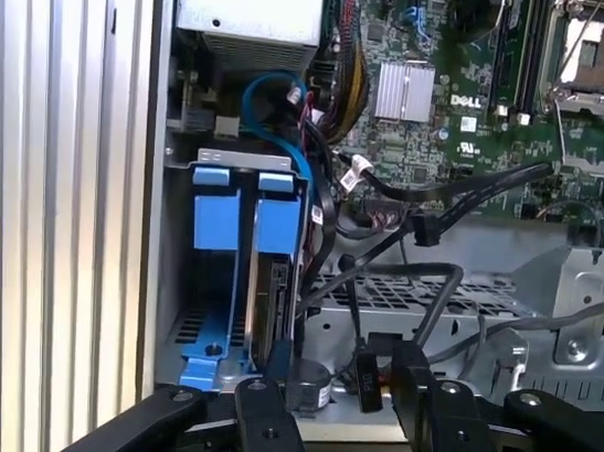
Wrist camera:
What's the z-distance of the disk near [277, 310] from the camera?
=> ~22.7 cm
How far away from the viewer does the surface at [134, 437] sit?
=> ~8.9 cm
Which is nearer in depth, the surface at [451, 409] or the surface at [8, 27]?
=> the surface at [451, 409]
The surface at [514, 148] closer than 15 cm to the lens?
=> no
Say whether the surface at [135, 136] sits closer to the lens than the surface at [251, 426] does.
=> no
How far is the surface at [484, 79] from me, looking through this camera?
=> ~34.7 cm
